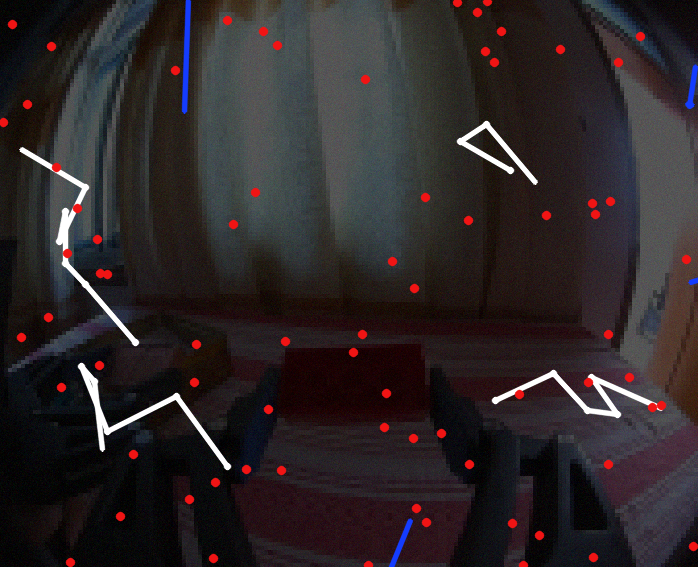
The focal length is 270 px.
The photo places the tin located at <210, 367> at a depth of 11 inches.
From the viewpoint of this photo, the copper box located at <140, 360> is 6 inches away.
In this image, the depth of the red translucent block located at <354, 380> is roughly 4 inches.
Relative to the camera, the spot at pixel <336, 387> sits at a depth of 4 inches.
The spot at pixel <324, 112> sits 15 inches from the camera.
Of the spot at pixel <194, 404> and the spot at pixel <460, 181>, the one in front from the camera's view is the spot at pixel <194, 404>.
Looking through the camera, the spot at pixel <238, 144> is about 16 inches away.
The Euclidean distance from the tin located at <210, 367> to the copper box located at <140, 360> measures 5 inches.
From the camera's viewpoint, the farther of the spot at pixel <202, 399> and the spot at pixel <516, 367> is the spot at pixel <516, 367>.
